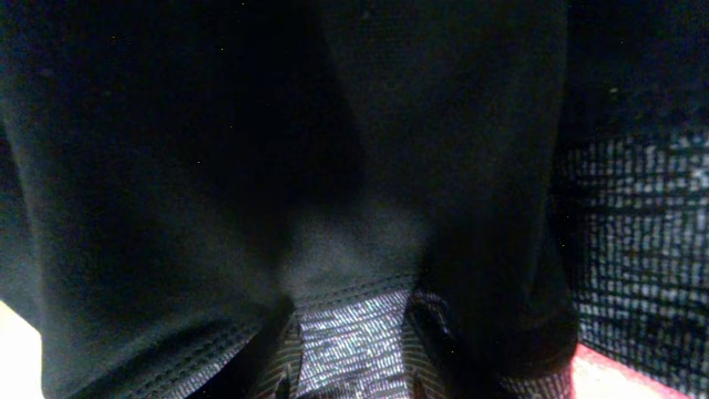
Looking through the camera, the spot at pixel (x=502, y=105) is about 8.4 cm away.
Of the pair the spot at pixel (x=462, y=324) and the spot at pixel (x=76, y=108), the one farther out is the spot at pixel (x=462, y=324).
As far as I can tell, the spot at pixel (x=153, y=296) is 9.8 cm from the camera.
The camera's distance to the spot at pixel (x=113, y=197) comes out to 8.8 cm.
